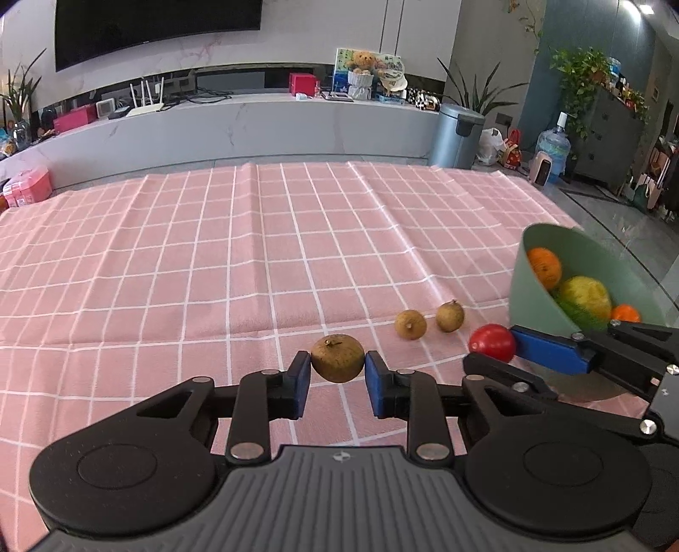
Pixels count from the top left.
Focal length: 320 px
The spot at x=565, y=174 and the spot at x=171, y=130: which of them is farther from the lens?
Options: the spot at x=565, y=174 | the spot at x=171, y=130
the spot at x=565, y=174
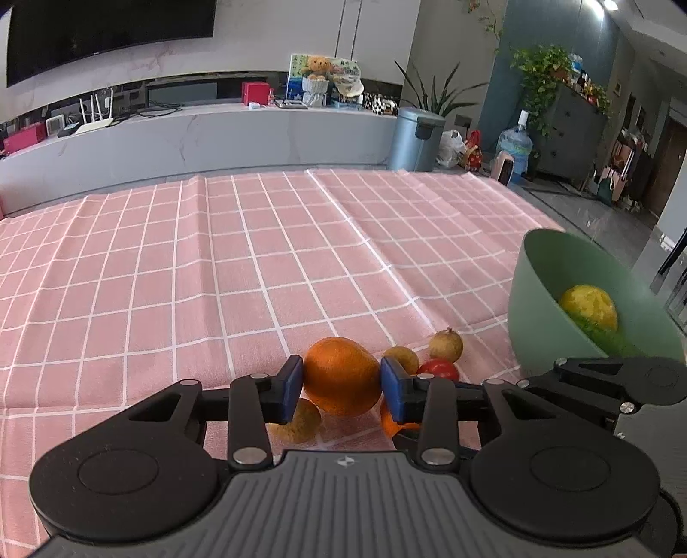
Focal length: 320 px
The spot at x=363, y=216 and the spot at x=328, y=177: which of them is farther from the lens?
Options: the spot at x=363, y=216 | the spot at x=328, y=177
the spot at x=328, y=177
